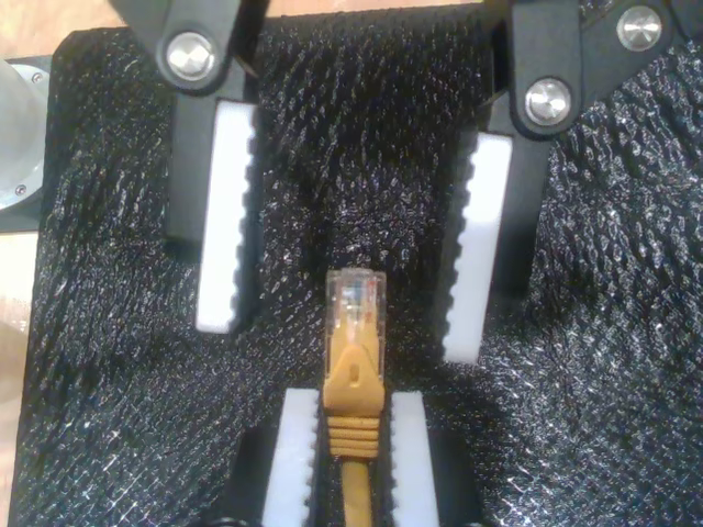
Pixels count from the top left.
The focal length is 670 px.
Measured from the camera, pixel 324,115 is 40.0 centimeters away.
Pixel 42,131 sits 50.1 centimeters from the camera.
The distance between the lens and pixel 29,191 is 49.1 centimeters.
